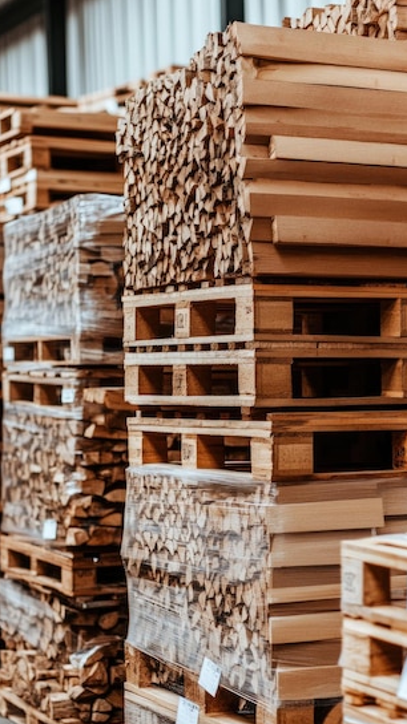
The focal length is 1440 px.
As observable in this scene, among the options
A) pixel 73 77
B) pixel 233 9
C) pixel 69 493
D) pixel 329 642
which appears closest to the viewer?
pixel 329 642

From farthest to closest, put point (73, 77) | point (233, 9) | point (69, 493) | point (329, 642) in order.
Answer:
point (73, 77)
point (233, 9)
point (69, 493)
point (329, 642)

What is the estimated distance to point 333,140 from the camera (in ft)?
18.0

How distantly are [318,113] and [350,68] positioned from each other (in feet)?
0.86

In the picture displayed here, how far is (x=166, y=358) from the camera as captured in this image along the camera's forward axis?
20.0 ft

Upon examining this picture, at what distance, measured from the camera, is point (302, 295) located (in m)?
5.48

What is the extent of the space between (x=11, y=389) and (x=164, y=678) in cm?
255

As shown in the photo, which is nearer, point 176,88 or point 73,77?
point 176,88

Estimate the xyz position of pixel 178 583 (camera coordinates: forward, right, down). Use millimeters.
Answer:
(6064, -104, 936)

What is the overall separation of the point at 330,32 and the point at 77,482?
2.64 metres

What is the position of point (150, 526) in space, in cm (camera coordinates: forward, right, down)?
(630, -23, 72)

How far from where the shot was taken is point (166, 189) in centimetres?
615

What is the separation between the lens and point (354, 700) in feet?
14.6

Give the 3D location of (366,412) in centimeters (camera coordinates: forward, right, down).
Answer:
(556, 63, 20)

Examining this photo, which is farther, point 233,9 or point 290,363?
point 233,9

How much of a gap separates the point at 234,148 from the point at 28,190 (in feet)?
11.7

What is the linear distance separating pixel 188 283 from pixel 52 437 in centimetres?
192

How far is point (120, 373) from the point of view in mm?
7467

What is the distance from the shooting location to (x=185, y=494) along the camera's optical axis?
598 centimetres

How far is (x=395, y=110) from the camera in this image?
562cm

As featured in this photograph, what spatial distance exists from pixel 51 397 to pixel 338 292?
284 cm

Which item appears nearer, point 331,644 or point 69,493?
point 331,644

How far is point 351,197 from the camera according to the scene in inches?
217
